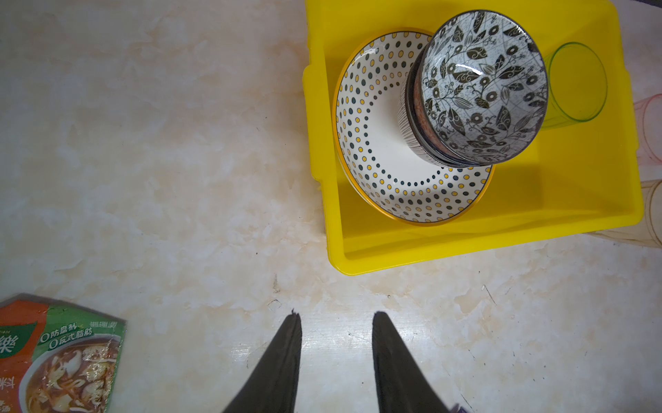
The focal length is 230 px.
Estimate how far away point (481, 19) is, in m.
0.19
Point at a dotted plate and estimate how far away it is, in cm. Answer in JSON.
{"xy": [421, 192], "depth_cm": 27.5}
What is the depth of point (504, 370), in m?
0.33
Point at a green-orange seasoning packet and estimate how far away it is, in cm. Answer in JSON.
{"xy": [60, 341], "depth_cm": 22.1}
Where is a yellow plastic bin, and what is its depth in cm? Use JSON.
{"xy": [566, 190], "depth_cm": 32.4}
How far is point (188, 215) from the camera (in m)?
0.26
